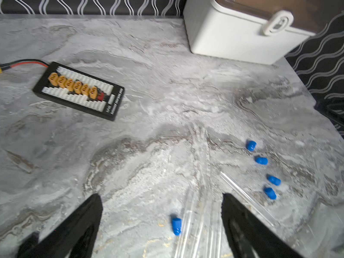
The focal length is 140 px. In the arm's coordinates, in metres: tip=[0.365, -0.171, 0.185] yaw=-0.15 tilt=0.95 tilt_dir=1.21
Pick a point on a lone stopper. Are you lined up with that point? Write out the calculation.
Lone stopper: pixel (176, 223)
Spot straight below the gripper: (134, 199)
Gap right in the image: about 0.070 m
Gap up in the image: about -0.035 m
Image right, in the arm's axes = (cos(yaw), sin(yaw)) = (cos(-0.15), sin(-0.15)) = (0.989, -0.149)
Image up, in the arm's axes = (-sin(yaw), cos(yaw)) = (0.149, 0.989)
Move = gap right * image right + gap up * image up = 0.070 * (0.989, -0.149) + (-0.035) * (0.149, 0.989) = (0.064, -0.045) m
New position = tip + move = (0.365, -0.171) + (0.064, -0.045) = (0.429, -0.216) m
Length of the move = sqrt(0.064^2 + (-0.045)^2) = 0.078 m
Lined up (within 0.02 m)? 0.078 >= 0.02, so no
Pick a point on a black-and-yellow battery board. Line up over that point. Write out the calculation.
Black-and-yellow battery board: pixel (78, 90)
Spot straight below the gripper: (134, 199)
Gap right in the image: about -0.117 m
Gap up in the image: about 0.167 m
Image right, in the arm's axes = (cos(yaw), sin(yaw)) = (cos(-0.15), sin(-0.15)) = (0.989, -0.149)
Image up, in the arm's axes = (-sin(yaw), cos(yaw)) = (0.149, 0.989)
Move = gap right * image right + gap up * image up = -0.117 * (0.989, -0.149) + 0.167 * (0.149, 0.989) = (-0.091, 0.183) m
New position = tip + move = (0.365, -0.171) + (-0.091, 0.183) = (0.274, 0.012) m
Length of the move = sqrt((-0.091)^2 + 0.183^2) = 0.204 m
Lined up to begin with (within 0.02 m)? 0.204 >= 0.02, so no
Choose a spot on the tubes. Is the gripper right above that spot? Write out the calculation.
Tubes: pixel (200, 223)
Spot straight below the gripper: (134, 199)
Gap right in the image: about 0.122 m
Gap up in the image: about -0.038 m
Image right, in the arm's axes = (cos(yaw), sin(yaw)) = (cos(-0.15), sin(-0.15)) = (0.989, -0.149)
Image up, in the arm's axes = (-sin(yaw), cos(yaw)) = (0.149, 0.989)
Move = gap right * image right + gap up * image up = 0.122 * (0.989, -0.149) + (-0.038) * (0.149, 0.989) = (0.115, -0.056) m
New position = tip + move = (0.365, -0.171) + (0.115, -0.056) = (0.480, -0.227) m
Length of the move = sqrt(0.115^2 + (-0.056)^2) = 0.128 m
Lined up (within 0.02 m)? 0.128 >= 0.02, so no
